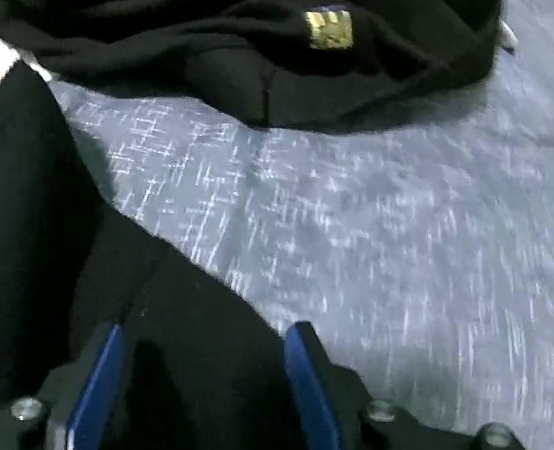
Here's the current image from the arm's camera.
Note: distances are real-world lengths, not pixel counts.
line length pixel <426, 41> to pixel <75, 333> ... 0.221 m
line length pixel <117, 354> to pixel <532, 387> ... 0.183 m
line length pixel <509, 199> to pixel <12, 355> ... 0.251 m
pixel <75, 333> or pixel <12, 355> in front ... pixel <12, 355>
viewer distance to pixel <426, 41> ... 0.199 m
